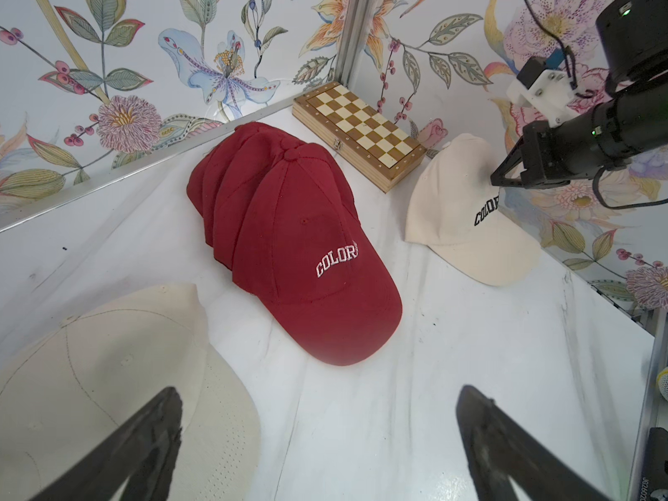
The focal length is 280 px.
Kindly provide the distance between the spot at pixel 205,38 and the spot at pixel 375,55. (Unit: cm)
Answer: Just about 35.8 centimeters.
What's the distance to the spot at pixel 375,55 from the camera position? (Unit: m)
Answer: It's 0.606 meters away.
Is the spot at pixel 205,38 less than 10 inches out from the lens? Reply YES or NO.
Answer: NO
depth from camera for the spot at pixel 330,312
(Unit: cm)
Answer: Roughly 33.0 centimeters.
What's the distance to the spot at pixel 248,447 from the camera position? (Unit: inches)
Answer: Close to 10.8 inches.
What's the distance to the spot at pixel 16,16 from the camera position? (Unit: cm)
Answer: 26.3 centimeters.
